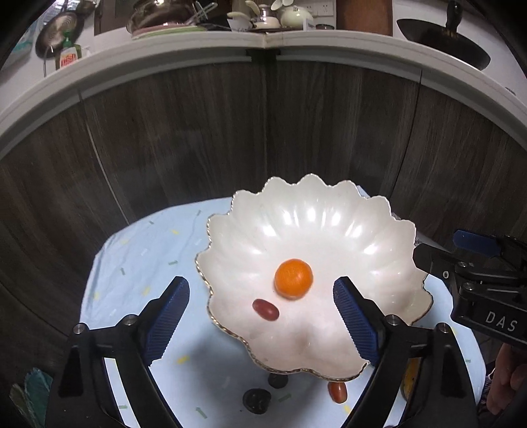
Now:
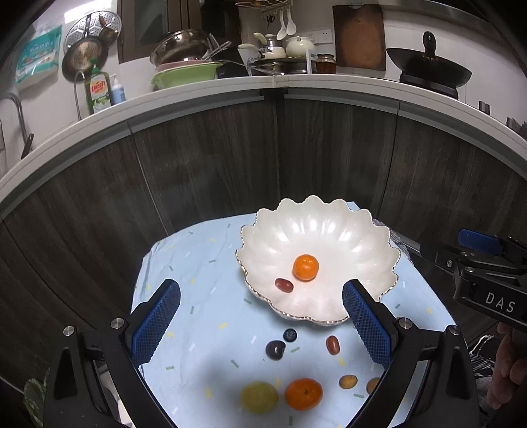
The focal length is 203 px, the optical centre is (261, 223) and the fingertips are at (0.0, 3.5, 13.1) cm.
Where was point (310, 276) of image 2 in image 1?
[300, 292]
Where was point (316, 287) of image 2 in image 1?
[312, 306]
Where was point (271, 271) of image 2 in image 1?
[251, 282]
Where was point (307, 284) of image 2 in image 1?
[297, 303]
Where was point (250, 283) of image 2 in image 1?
[213, 312]
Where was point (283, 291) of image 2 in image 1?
[263, 319]
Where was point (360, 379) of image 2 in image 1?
out of view
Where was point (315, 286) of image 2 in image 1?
[311, 305]
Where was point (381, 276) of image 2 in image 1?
[407, 292]
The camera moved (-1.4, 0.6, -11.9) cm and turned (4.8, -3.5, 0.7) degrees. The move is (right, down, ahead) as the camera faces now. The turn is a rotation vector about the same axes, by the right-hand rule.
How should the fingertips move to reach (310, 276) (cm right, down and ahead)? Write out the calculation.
Match in image 1: (300, 292)
Lens distortion: small
Without the rotation = (300, 292) rotated by (-4.8, 3.5, -0.7) degrees = (316, 312)
Parallax in y = 312 - 276 = 36 px
Pixels from centre = 312 - 223 = 89 px
Depth = (focal length * move down - pixels from centre * move ahead) / parallax = (203 * 0.6 - 89 * (-11.9)) / 36 = (121.8 - (-1059.1)) / 36 = 1180.9 / 36 = 32.8 cm
Right of the camera ≈ 8.3 cm
Down from the camera ≈ 8.9 cm
Offset = (right, down, depth) - fingertips = (8.3, 8.9, 32.8) - (0.0, 3.5, 13.1) = (8.3, 5.4, 19.7) cm
Would the fingertips close on that exact spot? no
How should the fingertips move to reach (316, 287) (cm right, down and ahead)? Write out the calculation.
Match in image 1: (312, 306)
Lens distortion: small
Without the rotation = (312, 306) rotated by (-4.8, 3.5, -0.7) degrees = (329, 328)
Parallax in y = 328 - 287 = 41 px
Pixels from centre = 328 - 223 = 105 px
Depth = (focal length * move down - pixels from centre * move ahead) / parallax = (203 * 0.6 - 105 * (-11.9)) / 41 = (121.8 - (-1249.5)) / 41 = 1371.3 / 41 = 33.4 cm
Right of the camera ≈ 9.7 cm
Down from the camera ≈ 11.2 cm
Offset = (right, down, depth) - fingertips = (9.7, 11.2, 33.4) - (0.0, 3.5, 13.1) = (9.7, 7.7, 20.3) cm
Would the fingertips close on that exact spot? no
